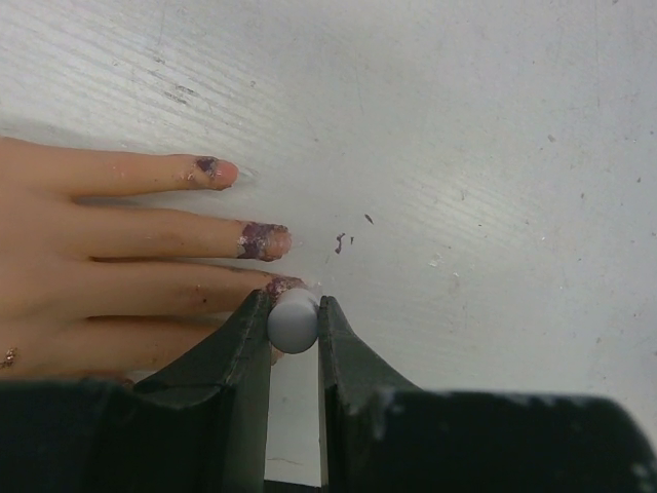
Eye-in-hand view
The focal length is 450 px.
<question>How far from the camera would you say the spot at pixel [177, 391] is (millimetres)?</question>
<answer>68mm</answer>
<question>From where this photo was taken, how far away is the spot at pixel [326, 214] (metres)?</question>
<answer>0.181m</answer>
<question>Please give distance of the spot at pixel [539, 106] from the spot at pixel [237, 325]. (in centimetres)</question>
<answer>17.9cm</answer>
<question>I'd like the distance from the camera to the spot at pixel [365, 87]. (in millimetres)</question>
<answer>178mm</answer>
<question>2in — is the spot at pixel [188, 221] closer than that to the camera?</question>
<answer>Nope</answer>
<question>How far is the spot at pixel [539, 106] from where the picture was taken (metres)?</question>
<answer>0.210m</answer>
